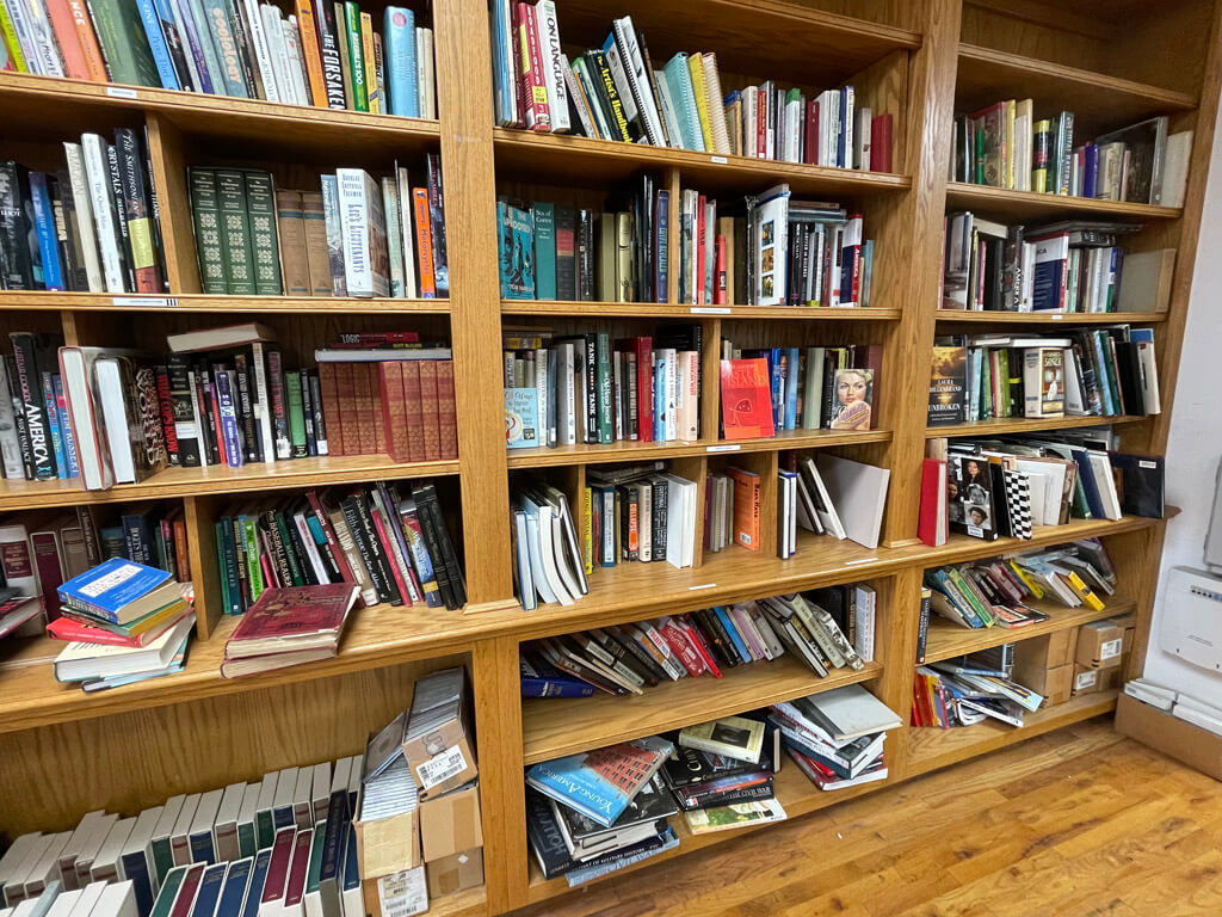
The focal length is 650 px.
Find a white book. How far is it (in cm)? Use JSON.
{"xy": [103, 210], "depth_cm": 95.8}
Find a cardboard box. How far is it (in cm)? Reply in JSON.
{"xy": [439, 734], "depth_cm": 116.0}
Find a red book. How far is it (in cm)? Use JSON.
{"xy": [294, 620], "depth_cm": 104.5}
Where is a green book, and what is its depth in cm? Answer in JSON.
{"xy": [208, 231], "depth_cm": 103.9}
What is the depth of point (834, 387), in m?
1.439
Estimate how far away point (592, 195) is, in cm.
137.3
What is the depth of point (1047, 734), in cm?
177.9
